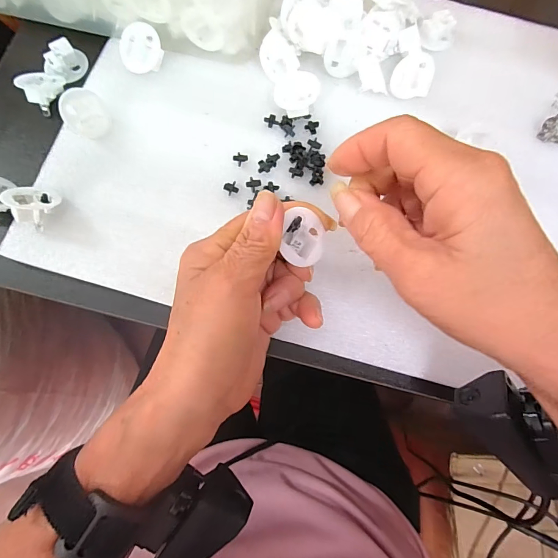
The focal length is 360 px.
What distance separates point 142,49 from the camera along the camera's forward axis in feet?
0.884

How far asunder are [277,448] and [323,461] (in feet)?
0.149

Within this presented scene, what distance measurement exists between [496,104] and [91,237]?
0.321 metres

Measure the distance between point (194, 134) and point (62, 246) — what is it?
12.3 cm

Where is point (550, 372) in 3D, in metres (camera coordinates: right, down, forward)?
(0.102, 0.035, 0.136)

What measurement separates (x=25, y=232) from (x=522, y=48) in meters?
0.412

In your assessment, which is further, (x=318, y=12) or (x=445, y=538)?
(x=445, y=538)

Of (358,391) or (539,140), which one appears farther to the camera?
(358,391)

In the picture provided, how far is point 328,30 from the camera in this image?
26.6 centimetres

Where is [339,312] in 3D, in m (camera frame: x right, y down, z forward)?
(0.040, 0.022, 0.243)

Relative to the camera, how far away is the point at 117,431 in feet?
0.558

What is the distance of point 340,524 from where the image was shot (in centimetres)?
27.9

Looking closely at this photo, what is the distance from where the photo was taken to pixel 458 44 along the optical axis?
300mm

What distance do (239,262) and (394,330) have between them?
0.398 ft

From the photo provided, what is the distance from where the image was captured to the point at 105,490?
170 mm

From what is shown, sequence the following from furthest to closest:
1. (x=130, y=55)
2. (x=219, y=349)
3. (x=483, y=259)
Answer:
(x=130, y=55) → (x=219, y=349) → (x=483, y=259)

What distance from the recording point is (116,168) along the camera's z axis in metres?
0.262

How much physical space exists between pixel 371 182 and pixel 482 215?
0.219 ft

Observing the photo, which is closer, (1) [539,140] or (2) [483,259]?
(2) [483,259]

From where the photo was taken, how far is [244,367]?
0.184m

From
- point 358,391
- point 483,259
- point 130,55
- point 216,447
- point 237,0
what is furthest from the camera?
point 358,391

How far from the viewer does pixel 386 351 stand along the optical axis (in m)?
0.237

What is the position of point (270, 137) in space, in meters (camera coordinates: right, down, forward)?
(-0.006, -0.106, 0.271)
